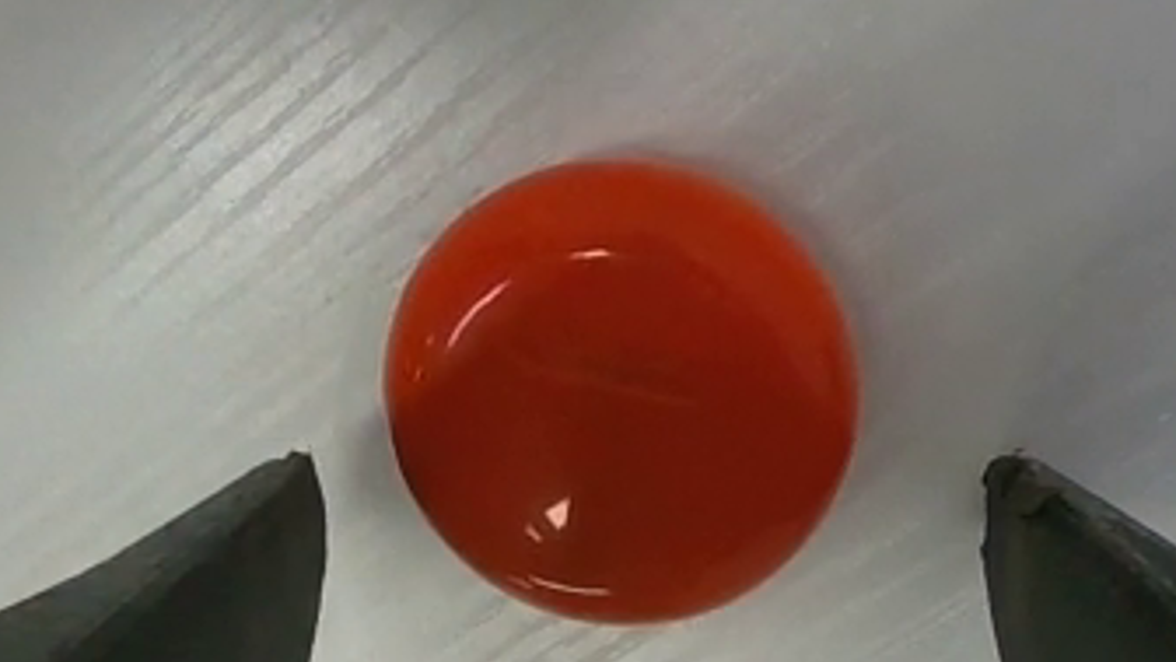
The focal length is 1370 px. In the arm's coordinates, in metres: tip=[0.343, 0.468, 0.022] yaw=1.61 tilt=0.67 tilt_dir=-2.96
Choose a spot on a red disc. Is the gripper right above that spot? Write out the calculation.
Red disc: at (617, 380)
Going straight down, the gripper lands at: (651, 484)
Gap right in the image: about -0.001 m
Gap up in the image: about 0.016 m
Image right, in the arm's axes = (cos(yaw), sin(yaw)) = (cos(1.61), sin(1.61)) = (-0.039, 0.999)
Image up, in the arm's axes = (-sin(yaw), cos(yaw)) = (-0.999, -0.039)
Move = gap right * image right + gap up * image up = -0.001 * (-0.039, 0.999) + 0.016 * (-0.999, -0.039) = (-0.016, -0.002) m
New position = tip + move = (0.343, 0.468) + (-0.016, -0.002) = (0.327, 0.466) m
Length of the move = sqrt((-0.016)^2 + (-0.002)^2) = 0.016 m
Lined up (within 0.02 m)? 0.016 < 0.02, so yes
